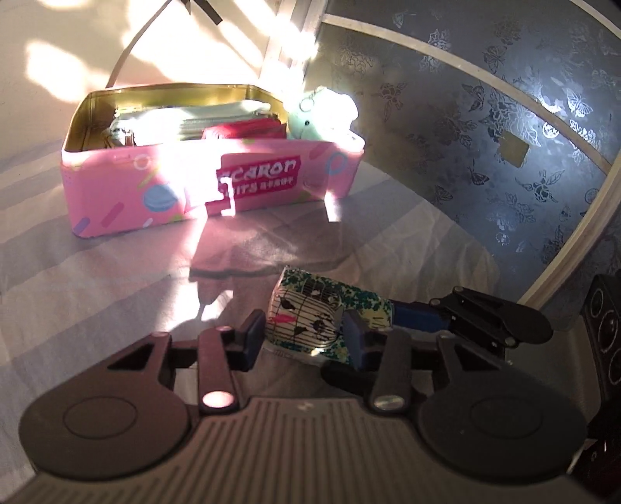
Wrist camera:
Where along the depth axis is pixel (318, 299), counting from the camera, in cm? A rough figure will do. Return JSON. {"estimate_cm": 16}
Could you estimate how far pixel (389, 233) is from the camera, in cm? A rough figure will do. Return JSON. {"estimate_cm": 31}
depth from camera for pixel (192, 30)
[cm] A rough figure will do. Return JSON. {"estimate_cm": 39}
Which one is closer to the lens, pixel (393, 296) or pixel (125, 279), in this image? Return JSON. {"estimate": "pixel (125, 279)"}
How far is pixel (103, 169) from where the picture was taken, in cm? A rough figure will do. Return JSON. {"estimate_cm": 16}
